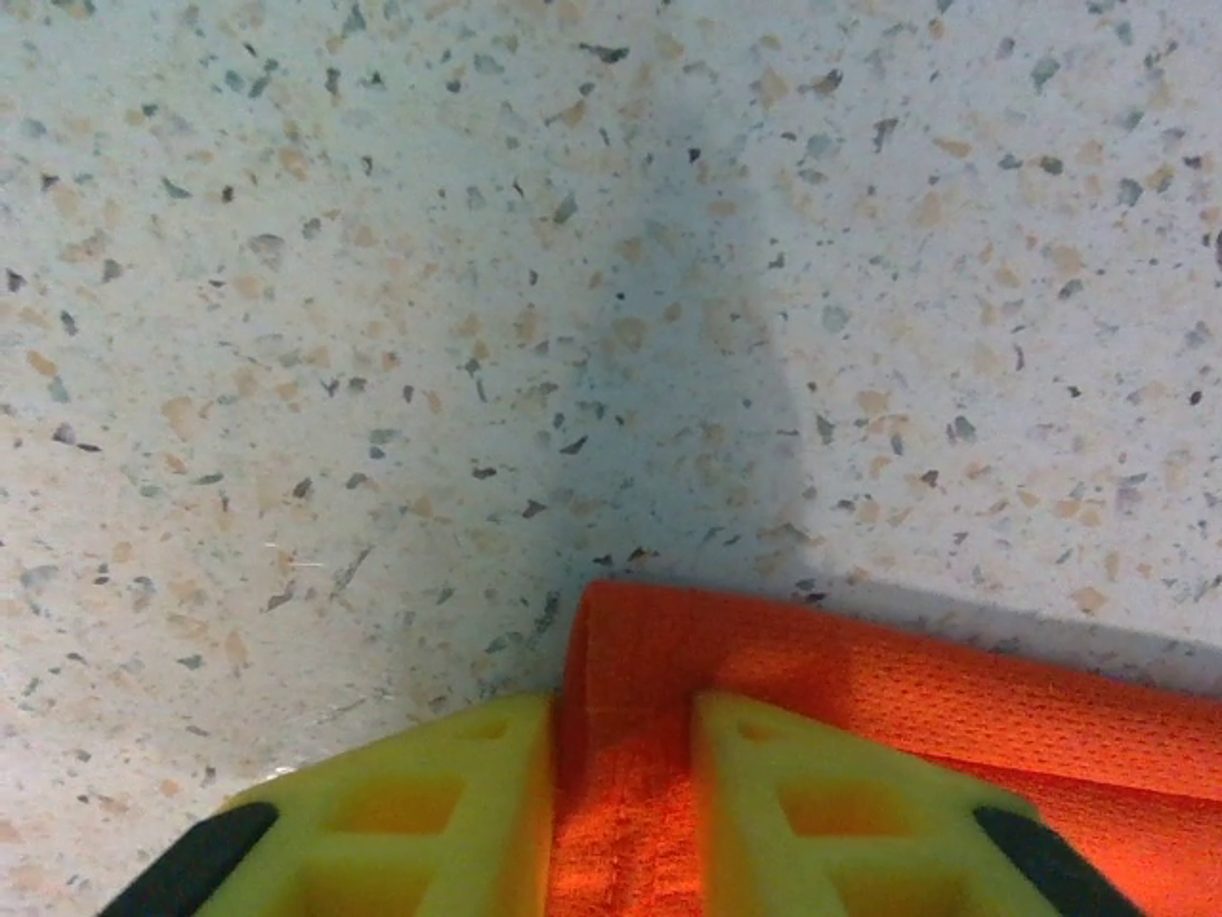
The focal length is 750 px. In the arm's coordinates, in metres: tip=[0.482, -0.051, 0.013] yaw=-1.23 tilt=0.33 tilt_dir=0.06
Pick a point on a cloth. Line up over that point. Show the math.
Cloth: pixel (1117, 759)
Spot straight below the gripper: (621, 730)
Offset right in the picture ≈ 0.062 m
Offset up in the picture ≈ -0.004 m
Picture right, in the arm's axes = (cos(yaw), sin(yaw)) = (cos(-1.23), sin(-1.23)) = (0.334, -0.942)
Picture up, in the arm's axes = (-sin(yaw), cos(yaw)) = (0.942, 0.334)
Move = offset right · picture right + offset up · picture up = 0.062 · (0.334, -0.942) + (-0.004) · (0.942, 0.334) = (0.017, -0.060) m
New position = tip + move = (0.482, -0.051) + (0.017, -0.060) = (0.499, -0.111) m
Distance to move = √(0.017² + (-0.060)²) = 0.062 m
Lined up to begin with (within 0.02 m)? 0.062 ≥ 0.02, so no
